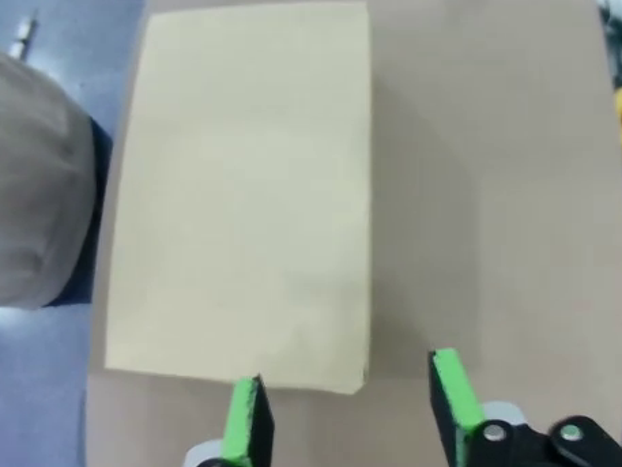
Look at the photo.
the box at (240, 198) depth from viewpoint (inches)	15.6
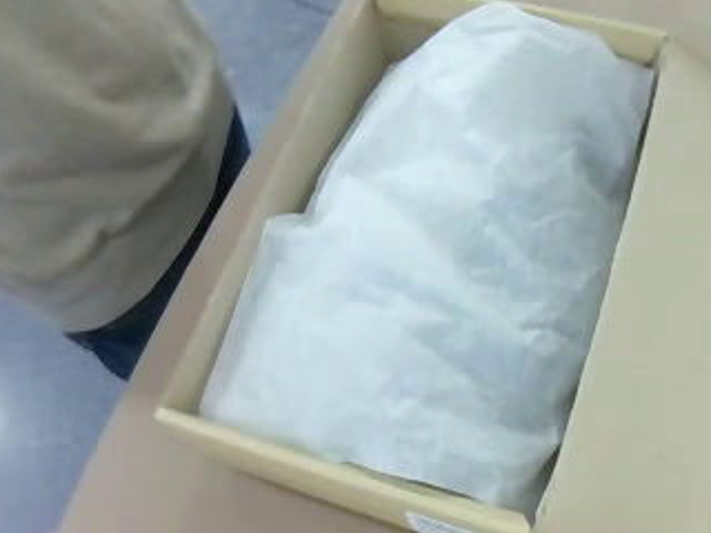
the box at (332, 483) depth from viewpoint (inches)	15.7
